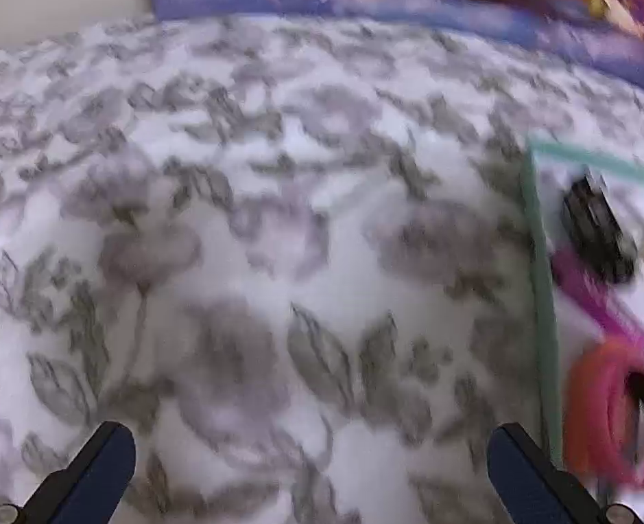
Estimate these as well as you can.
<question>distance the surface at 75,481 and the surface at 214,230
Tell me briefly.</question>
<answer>They're about 17.7 centimetres apart.</answer>
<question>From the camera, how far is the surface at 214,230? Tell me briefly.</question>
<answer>Approximately 23.5 centimetres.</answer>
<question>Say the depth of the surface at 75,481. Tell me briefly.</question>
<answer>That's 7.0 centimetres.</answer>
